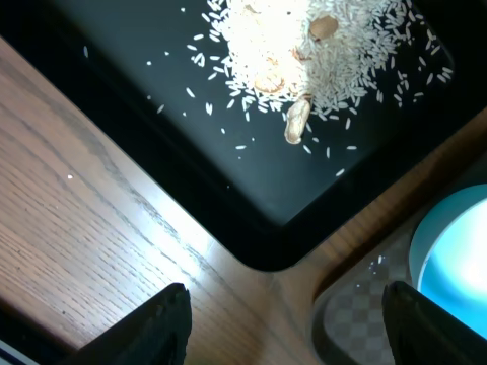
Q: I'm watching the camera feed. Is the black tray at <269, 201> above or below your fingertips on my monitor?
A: Above
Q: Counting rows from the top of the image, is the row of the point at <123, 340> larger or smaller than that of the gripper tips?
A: Larger
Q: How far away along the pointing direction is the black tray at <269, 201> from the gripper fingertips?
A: Around 12.6 centimetres
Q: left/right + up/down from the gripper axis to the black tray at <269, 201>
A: Left: 1.0 centimetres, down: 3.8 centimetres
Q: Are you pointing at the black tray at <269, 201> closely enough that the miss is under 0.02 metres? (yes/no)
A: No
